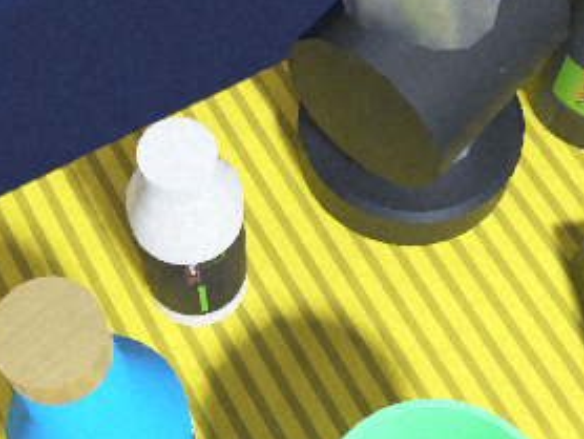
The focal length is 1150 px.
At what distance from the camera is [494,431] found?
1.339 ft

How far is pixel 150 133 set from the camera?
42.9 cm

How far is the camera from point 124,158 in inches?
22.50

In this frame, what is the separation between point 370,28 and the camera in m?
0.445

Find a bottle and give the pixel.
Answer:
(188, 223)

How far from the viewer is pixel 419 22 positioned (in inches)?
16.98

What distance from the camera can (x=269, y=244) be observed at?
55.4 cm

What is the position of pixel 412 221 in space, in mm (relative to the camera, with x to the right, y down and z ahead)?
(55, 1, 525)

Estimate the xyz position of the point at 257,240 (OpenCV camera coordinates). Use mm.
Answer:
(-17, 10, 555)

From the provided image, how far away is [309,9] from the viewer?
5.304 ft

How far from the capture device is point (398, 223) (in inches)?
20.76
